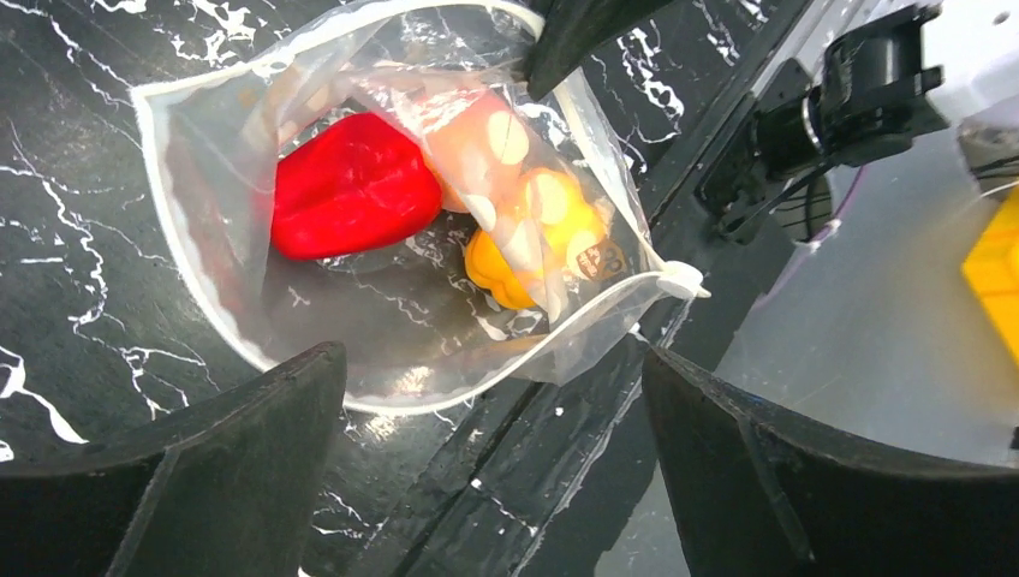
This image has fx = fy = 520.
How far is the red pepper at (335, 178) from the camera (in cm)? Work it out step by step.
Actual size ≈ 6.2 cm
Edges: (313, 139), (375, 248)
Size in pixels = √((375 - 313)² + (248 - 139)²) = 125 px
Distance = focal length · actual size / size in pixels = 520 · 6.2 / 125 = 25.8 cm
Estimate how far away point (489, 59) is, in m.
0.176
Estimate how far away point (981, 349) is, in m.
0.583
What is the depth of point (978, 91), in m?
0.320
